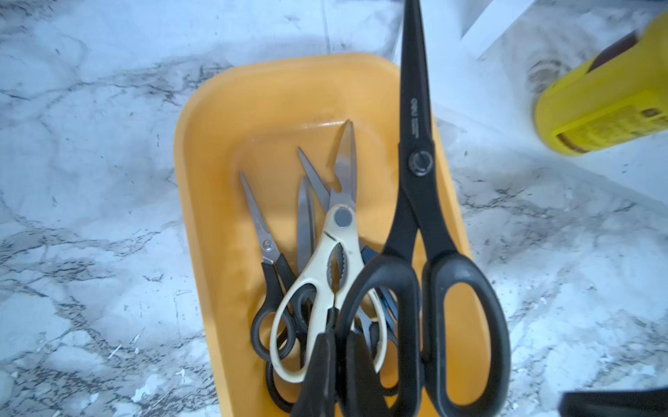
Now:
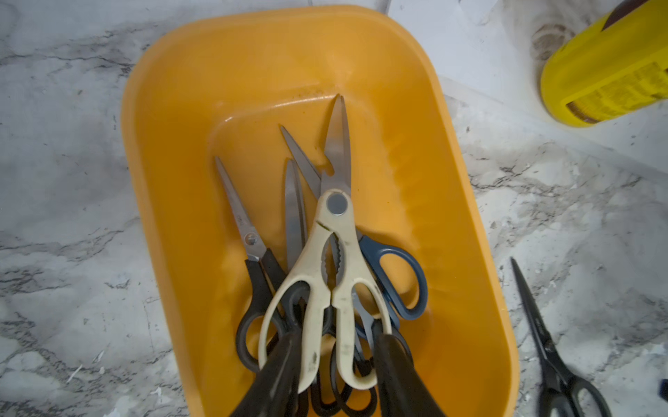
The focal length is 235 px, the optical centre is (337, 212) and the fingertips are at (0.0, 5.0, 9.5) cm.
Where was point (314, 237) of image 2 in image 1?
[322, 246]
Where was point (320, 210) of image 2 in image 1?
[328, 222]
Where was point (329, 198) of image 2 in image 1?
[336, 212]
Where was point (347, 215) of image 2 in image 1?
[352, 228]
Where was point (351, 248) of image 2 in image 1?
[354, 257]
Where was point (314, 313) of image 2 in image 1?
[319, 313]
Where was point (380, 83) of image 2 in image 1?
[385, 114]
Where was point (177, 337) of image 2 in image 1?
[209, 327]
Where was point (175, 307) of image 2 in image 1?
[206, 300]
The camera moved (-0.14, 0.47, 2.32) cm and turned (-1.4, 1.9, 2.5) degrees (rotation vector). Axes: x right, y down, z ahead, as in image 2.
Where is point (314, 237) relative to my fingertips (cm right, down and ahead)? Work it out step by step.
Match in image 1: (322, 246)
Lens distortion: small
Without the rotation = (322, 246) rotated by (1.4, -1.9, -2.5) degrees = (316, 241)
Shift in y = 241 - 237 = 4 px, too small to triangulate
Depth ≈ 15.9 cm
Right of the camera = (x - centre x) * depth / focal length = (314 - 337) * 15.9 / 235 = -1.6 cm
Down from the camera = (y - centre y) * depth / focal length = (237 - 212) * 15.9 / 235 = 1.7 cm
Offset = (right, down, depth) - fingertips = (-1.6, 1.7, 15.9) - (0.0, 5.0, 9.5) = (-1.6, -3.3, 6.4) cm
Would closing now pinch that exact spot? no
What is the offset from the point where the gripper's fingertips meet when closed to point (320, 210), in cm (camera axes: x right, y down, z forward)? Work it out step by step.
Match in image 1: (328, 222)
Lens distortion: small
Without the rotation = (328, 222) rotated by (1.4, -1.9, -2.5) degrees = (321, 217)
Shift in y = 217 - 210 = 7 px, too small to triangulate
Depth ≈ 16.1 cm
Right of the camera = (x - centre x) * depth / focal length = (320 - 337) * 16.1 / 235 = -1.2 cm
Down from the camera = (y - centre y) * depth / focal length = (210 - 212) * 16.1 / 235 = -0.1 cm
Offset = (right, down, depth) - fingertips = (-1.2, -0.1, 16.1) - (0.0, 5.0, 9.5) = (-1.2, -5.1, 6.6) cm
Would closing now pinch that exact spot? no
